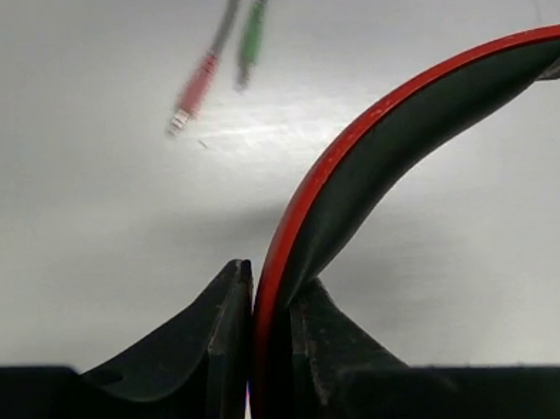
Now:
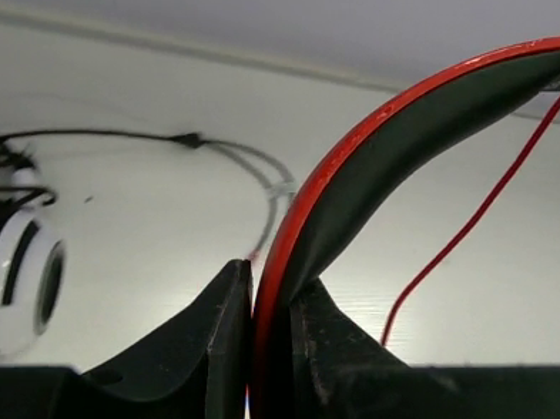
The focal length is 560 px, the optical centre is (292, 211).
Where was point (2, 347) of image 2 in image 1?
out of view
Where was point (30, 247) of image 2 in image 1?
out of view
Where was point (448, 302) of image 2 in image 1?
[539, 105]
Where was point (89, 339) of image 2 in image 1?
out of view
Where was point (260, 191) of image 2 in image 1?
out of view
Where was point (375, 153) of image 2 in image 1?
moved
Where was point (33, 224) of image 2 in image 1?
out of view
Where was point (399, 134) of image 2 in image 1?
moved
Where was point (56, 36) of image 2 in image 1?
out of view
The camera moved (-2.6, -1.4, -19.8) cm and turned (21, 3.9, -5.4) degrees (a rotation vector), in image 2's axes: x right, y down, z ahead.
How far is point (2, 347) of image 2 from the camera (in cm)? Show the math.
In image 1: out of view, so can't triangulate
Depth ≈ 34.9 cm
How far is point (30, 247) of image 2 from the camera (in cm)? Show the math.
In image 1: out of view, so can't triangulate
Depth ≈ 35.4 cm
